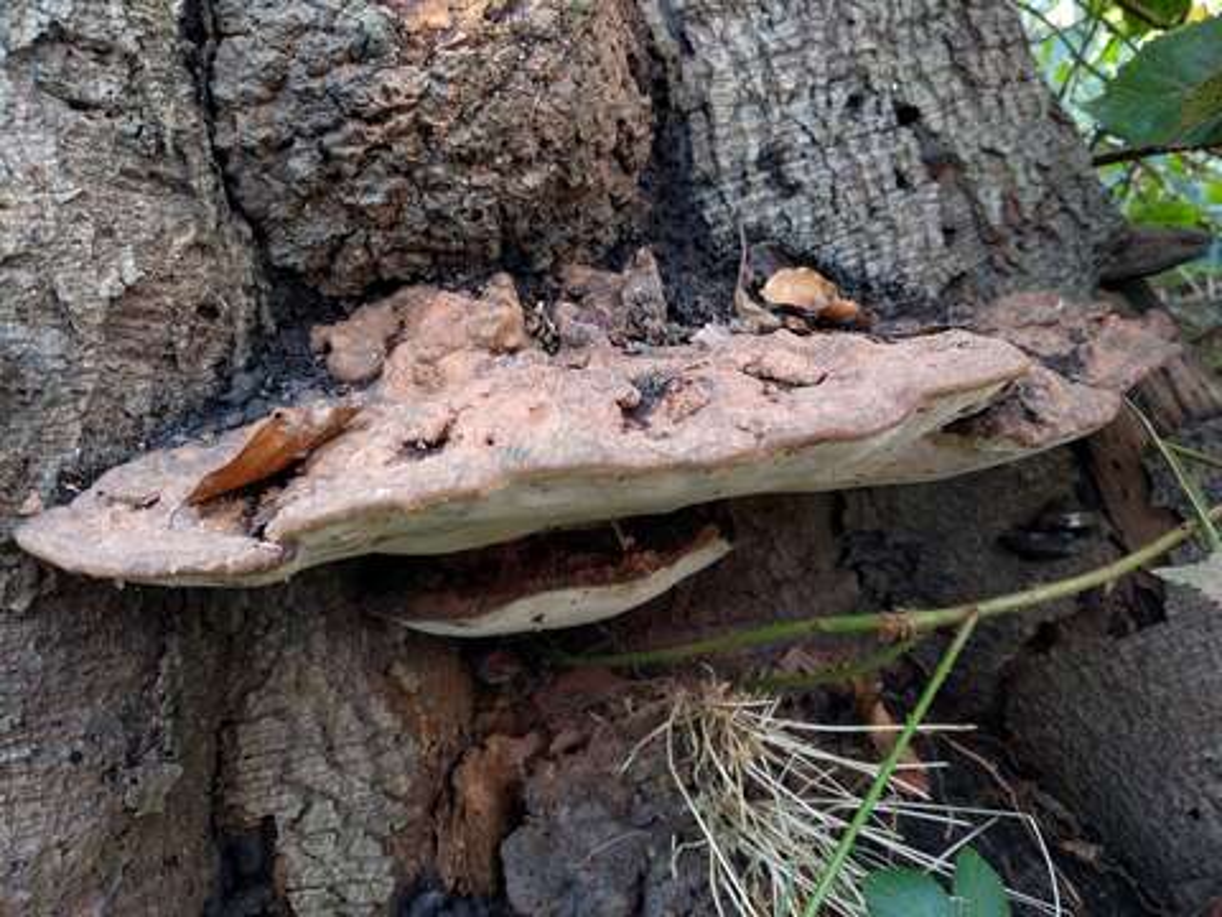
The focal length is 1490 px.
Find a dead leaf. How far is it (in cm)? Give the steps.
Location: (276, 449)
Endpoints: (187, 500), (352, 406)
Apparent span = sqrt((352 - 187)^2 + (500 - 406)^2) = 190 px
Real span: about 6.9 cm
Distance from the camera = focal length * real span / apparent span = 1490 * 6.9 / 190 = 54.1 cm
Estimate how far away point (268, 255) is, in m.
0.652
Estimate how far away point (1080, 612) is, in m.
0.778
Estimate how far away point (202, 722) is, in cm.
65.5
